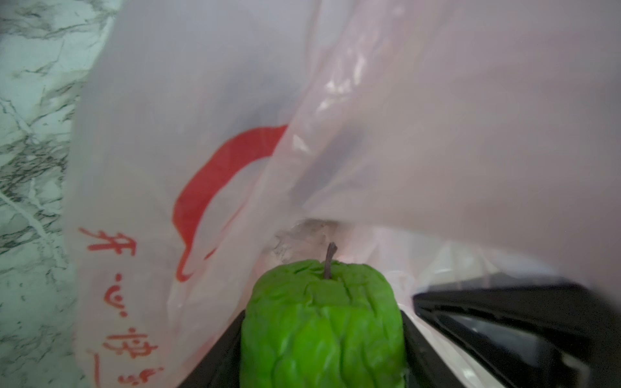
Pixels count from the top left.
- Looking at this photo, what's the depth of the wrinkled green apple at x=322, y=319, in cm? Return JSON.
- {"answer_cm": 6.7}
- Estimate the camera's range to the surface at x=91, y=80. In cm, please. Return JSON.
- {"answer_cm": 19.2}
- Can you tell how far the surface at x=445, y=373 is from the camera, in cm? Return JSON.
- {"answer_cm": 6.1}
- the camera and the surface at x=491, y=315 less than 20 cm apart? Return JSON.
- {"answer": true}
- Please determine whether the surface at x=245, y=362 is closer to the camera than the surface at x=60, y=224. Return JSON.
- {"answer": true}
- Along the viewing direction, how far away is the surface at x=217, y=363, in cm? Return JSON.
- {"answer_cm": 6.5}
- Could you tell me how far apart the wrinkled green apple at x=322, y=319 and the surface at x=91, y=80 really are, in cm? Return JSON.
- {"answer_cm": 27.2}
